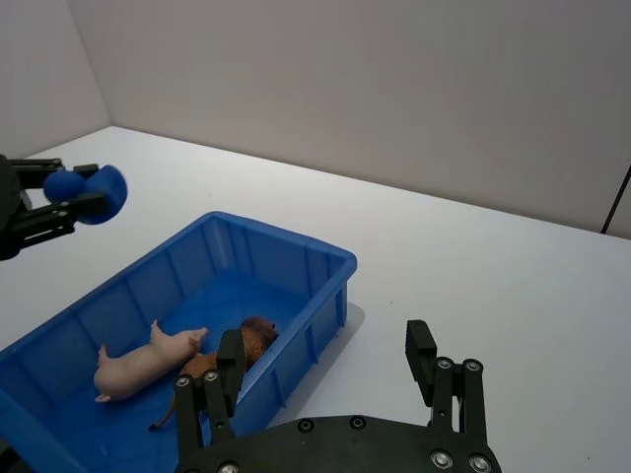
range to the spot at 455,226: 0.48 m
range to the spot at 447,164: 0.51 m
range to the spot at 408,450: 0.10 m
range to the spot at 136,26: 0.67 m
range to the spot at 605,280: 0.38 m
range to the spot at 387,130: 0.53 m
